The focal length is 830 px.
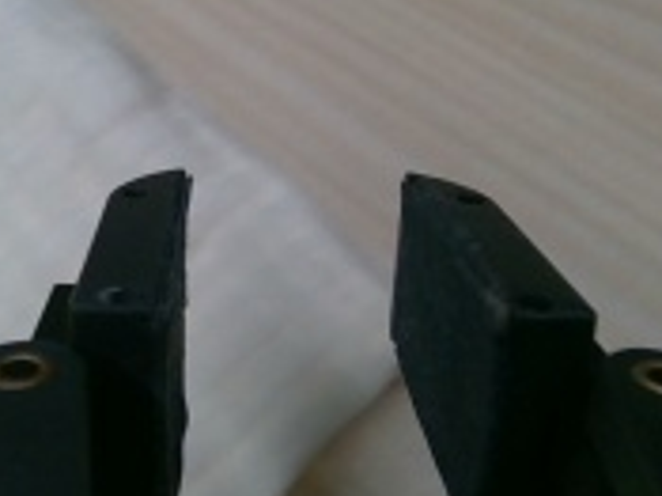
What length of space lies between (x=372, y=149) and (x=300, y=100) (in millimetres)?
20

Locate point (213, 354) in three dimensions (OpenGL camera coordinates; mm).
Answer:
(-22, -19, -151)

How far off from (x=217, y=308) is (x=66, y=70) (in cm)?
7.0

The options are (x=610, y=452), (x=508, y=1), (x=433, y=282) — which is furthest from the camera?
(x=508, y=1)

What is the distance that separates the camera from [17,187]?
0.165 metres

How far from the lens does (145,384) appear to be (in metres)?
0.071

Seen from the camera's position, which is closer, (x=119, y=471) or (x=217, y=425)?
(x=119, y=471)

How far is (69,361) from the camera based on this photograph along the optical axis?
0.224ft

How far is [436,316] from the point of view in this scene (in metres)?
0.087

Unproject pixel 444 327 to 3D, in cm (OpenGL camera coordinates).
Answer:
(1.1, -0.8, -8.5)

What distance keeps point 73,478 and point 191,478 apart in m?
0.087

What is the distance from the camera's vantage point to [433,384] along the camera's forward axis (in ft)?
0.290

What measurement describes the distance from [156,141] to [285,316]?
48 millimetres

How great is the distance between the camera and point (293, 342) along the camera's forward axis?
153 mm

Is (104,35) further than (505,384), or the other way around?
(104,35)

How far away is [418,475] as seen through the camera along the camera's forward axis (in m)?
0.143

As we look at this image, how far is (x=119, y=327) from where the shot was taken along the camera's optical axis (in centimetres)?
7.0

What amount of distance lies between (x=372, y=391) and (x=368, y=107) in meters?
0.063

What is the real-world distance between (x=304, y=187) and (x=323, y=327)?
0.031m

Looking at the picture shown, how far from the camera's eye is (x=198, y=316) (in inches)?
6.06

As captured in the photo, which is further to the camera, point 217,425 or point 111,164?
point 111,164

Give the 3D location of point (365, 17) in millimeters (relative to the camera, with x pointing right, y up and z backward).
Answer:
(8, 54, -192)

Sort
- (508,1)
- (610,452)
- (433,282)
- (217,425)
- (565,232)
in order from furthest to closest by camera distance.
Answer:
(508,1) > (565,232) > (217,425) > (433,282) > (610,452)
